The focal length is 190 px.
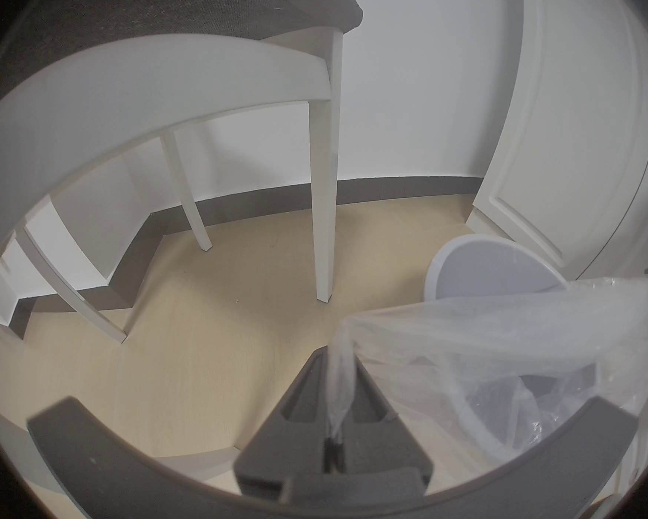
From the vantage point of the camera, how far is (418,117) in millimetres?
482

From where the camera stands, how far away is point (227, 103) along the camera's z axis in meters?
0.07

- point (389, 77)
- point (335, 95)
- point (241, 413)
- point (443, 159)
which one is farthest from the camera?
point (443, 159)

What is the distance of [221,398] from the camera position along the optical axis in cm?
26.4

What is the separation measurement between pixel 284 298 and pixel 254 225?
28.6cm

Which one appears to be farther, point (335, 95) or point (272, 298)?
point (272, 298)

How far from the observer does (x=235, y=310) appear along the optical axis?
0.38 metres

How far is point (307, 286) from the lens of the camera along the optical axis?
16.81 inches

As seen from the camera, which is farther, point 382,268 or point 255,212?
point 255,212

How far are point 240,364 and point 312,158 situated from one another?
35.0 cm

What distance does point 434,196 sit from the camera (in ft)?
2.39

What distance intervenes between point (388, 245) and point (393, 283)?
0.425 feet

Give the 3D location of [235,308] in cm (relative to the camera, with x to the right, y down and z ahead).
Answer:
(-18.8, 10.6, 38.5)

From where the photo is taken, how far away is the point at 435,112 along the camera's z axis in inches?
18.65

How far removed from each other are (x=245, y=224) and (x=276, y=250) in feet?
0.56

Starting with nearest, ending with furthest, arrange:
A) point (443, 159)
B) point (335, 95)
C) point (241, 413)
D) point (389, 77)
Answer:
1. point (335, 95)
2. point (241, 413)
3. point (389, 77)
4. point (443, 159)

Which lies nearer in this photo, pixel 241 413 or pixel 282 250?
pixel 241 413

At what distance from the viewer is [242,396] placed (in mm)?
270

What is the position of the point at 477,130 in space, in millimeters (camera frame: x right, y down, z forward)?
(616, -516, 532)

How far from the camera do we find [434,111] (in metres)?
0.47

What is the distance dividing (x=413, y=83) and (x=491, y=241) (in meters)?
0.55

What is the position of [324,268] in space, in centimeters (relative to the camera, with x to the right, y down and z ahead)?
(0.0, 1.5, 32.2)

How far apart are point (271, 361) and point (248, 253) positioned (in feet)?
0.94
